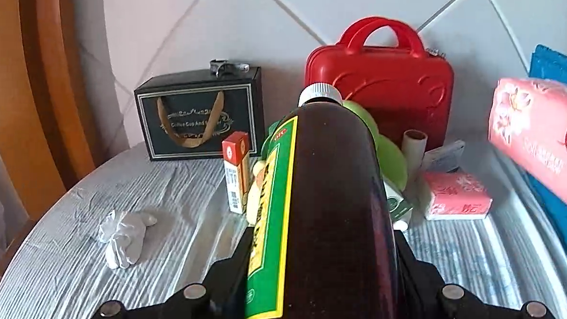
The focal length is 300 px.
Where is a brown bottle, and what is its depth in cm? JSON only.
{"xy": [325, 297], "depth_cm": 7.1}
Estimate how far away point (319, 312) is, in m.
0.07
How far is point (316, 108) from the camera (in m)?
0.13
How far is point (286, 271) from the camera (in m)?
0.08
